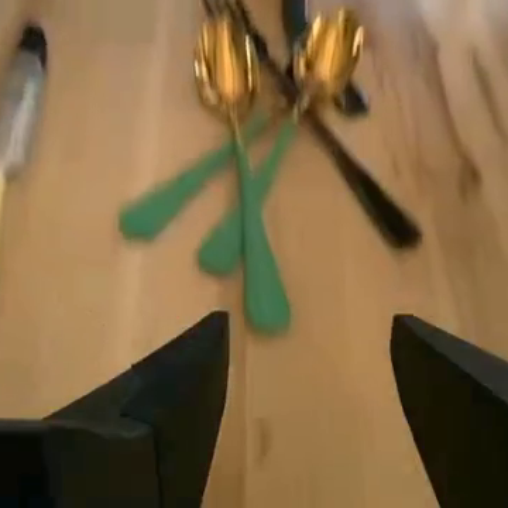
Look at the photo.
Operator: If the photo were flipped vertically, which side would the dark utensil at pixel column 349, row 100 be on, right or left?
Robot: Right
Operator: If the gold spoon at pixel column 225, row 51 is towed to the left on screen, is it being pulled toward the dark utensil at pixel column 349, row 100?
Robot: No
